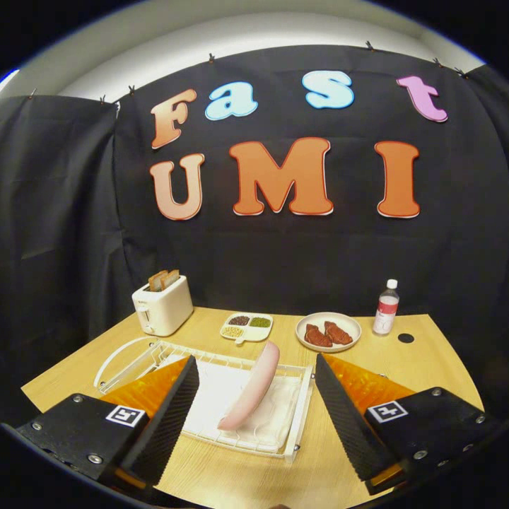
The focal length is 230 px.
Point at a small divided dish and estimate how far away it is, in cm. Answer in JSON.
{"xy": [247, 326], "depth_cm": 68.2}
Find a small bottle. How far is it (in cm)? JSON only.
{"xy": [386, 307], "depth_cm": 54.6}
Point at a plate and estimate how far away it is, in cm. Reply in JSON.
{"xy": [329, 345], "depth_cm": 55.1}
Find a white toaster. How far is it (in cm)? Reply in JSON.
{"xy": [162, 307], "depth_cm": 60.8}
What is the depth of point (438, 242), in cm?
59.1
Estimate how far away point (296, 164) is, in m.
0.67
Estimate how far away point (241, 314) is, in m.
0.76
